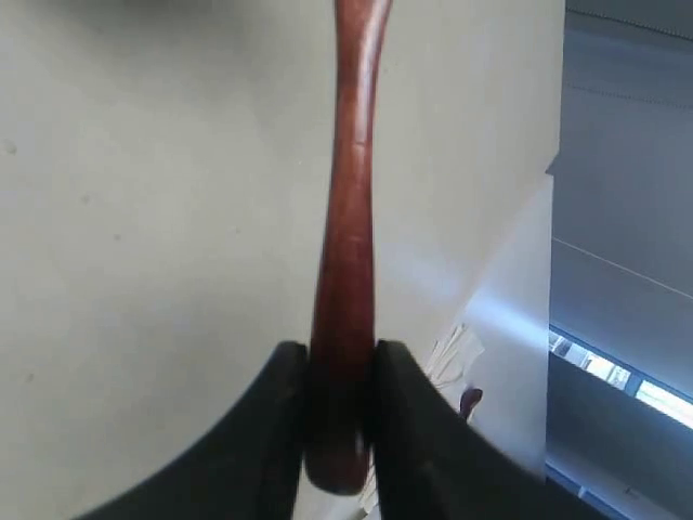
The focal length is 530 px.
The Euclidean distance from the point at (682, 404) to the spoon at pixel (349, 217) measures 243.5 cm.
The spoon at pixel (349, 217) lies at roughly 10.4 cm from the camera.
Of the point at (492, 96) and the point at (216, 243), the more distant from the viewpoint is the point at (492, 96).
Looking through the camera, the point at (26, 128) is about 17.8 cm away.
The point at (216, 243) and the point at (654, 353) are 184.0 cm apart.
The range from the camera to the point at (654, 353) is 172.7 cm.
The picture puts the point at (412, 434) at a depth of 8.0 cm.
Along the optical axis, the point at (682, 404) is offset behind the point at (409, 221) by 165.1 cm.
